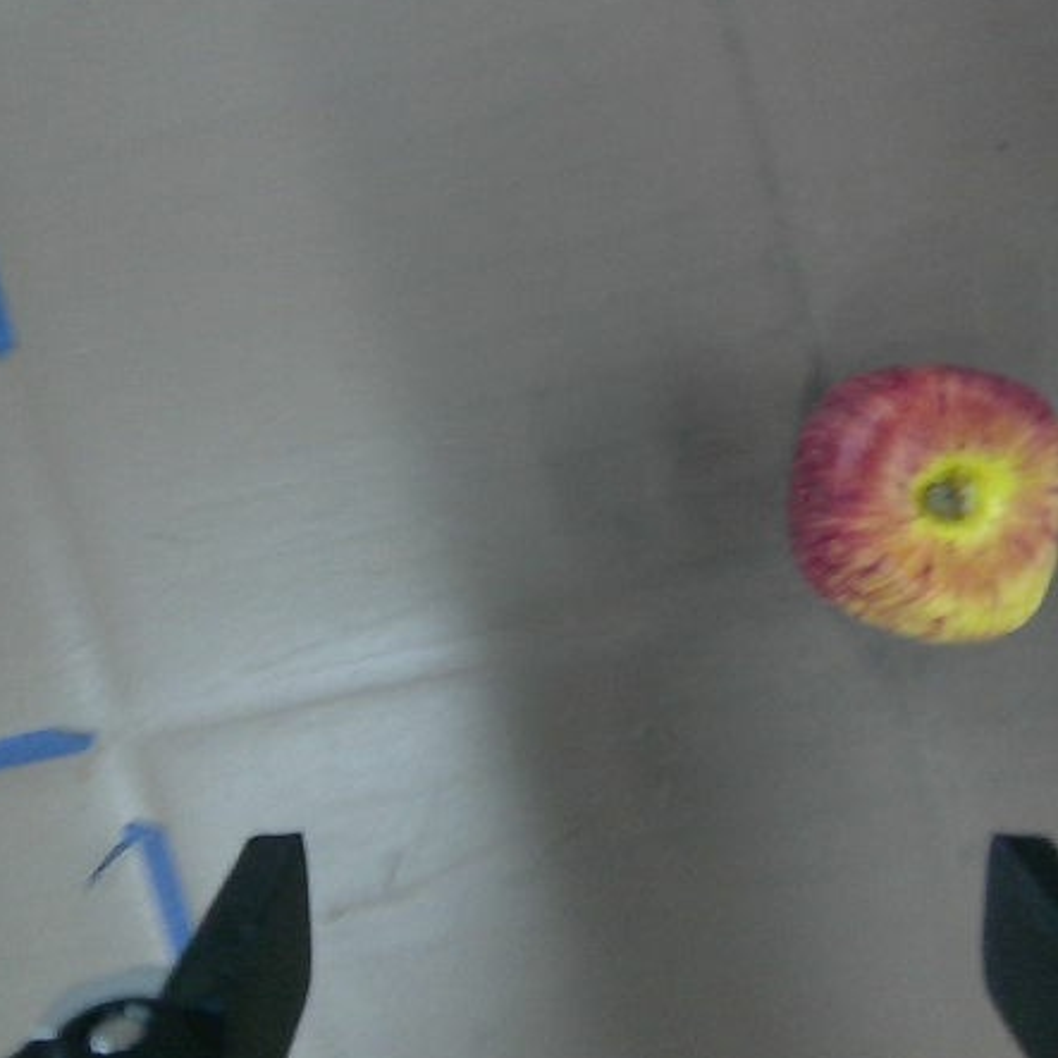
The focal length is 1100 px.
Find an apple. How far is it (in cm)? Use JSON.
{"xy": [932, 466], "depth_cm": 27.7}
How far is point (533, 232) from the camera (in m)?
0.325
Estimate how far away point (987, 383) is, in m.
0.284
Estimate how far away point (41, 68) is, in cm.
33.0
